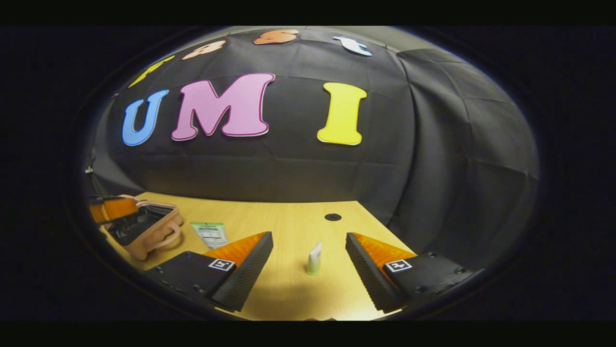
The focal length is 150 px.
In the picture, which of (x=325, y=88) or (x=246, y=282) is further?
(x=325, y=88)

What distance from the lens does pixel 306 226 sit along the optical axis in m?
0.416

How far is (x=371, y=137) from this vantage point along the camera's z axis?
0.489 metres

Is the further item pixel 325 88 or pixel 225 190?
pixel 225 190

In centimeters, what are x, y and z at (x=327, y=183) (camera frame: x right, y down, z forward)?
(7.3, -0.8, 55.4)

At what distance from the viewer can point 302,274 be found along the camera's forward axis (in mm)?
232

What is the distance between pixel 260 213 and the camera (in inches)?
18.19

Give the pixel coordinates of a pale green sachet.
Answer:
[210, 234]

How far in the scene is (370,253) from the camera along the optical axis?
0.093m

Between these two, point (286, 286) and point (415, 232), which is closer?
point (286, 286)

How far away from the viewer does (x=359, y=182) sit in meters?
0.577

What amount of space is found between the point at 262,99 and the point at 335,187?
454 millimetres

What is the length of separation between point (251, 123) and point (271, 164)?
17.5 centimetres

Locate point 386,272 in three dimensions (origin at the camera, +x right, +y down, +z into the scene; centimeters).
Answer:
(4.8, 6.0, 6.1)

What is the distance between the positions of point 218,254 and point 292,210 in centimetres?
42.7

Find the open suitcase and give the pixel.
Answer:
(144, 231)

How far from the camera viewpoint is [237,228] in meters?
0.359

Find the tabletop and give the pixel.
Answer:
(288, 299)

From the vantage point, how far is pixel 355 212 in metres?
0.517

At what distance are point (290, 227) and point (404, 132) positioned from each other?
2.113ft
